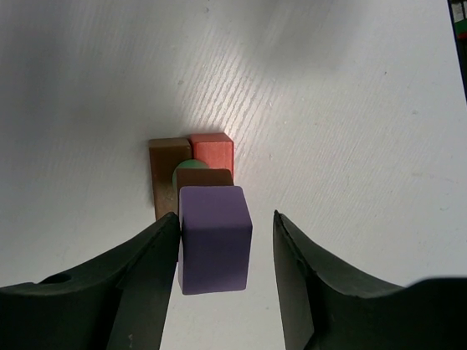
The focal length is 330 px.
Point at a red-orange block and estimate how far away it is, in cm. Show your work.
Position in the image: (212, 148)
Endpoints: (193, 154), (233, 154)
Size in pixels = 233 - 193 = 40 px
Real size ≈ 3.0 cm
Depth = focal length · real size / size in pixels = 330 · 3.0 / 40 = 24.8 cm
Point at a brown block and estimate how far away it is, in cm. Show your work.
Position in the image: (187, 177)
Endpoints: (176, 182), (230, 172)
Size in pixels = √((230 - 176)² + (182 - 172)²) = 55 px
Real size ≈ 3.0 cm
Depth = focal length · real size / size in pixels = 330 · 3.0 / 55 = 18.0 cm
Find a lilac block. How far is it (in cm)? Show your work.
Position in the image: (216, 222)
Endpoints: (214, 292), (216, 187)
Size in pixels = √((216 - 214)² + (292 - 187)²) = 105 px
Real size ≈ 4.8 cm
Depth = focal length · real size / size in pixels = 330 · 4.8 / 105 = 15.1 cm
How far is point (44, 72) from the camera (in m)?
0.222
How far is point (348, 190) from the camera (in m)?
0.316
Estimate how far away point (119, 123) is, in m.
0.245
